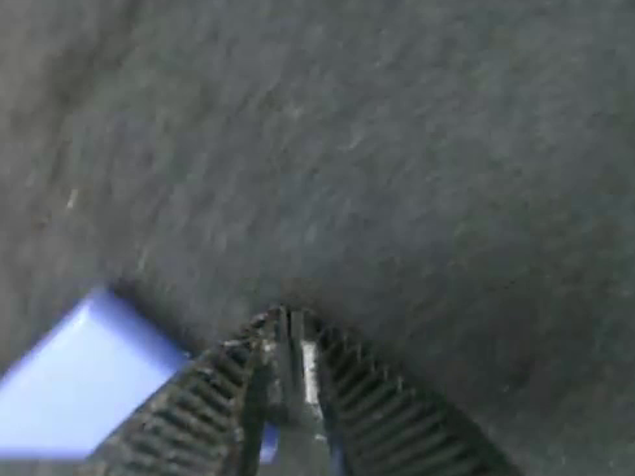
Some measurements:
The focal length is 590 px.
depth reading for point (79,426) = 121 millimetres.
closer: point (1,379) or point (631,75) = Point (631,75).
point (431,424) camera distance = 94 millimetres.
the blue triangle at (64,388) distance from viewpoint = 118 millimetres.
